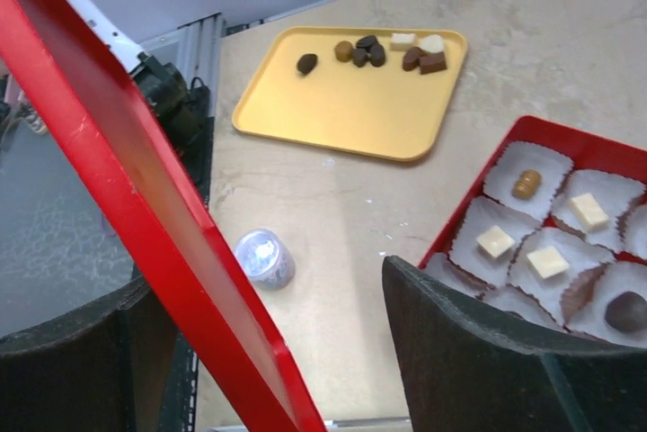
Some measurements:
From the camera's view, which way, left or right, would the gripper need to slide to meet the chocolate at (628, 310)?
a: right
b: left
Answer: a
To move the chocolate at (628, 310) farther from the frame's centre, would a right or left pan of the camera help?
a: left
b: right
Answer: a
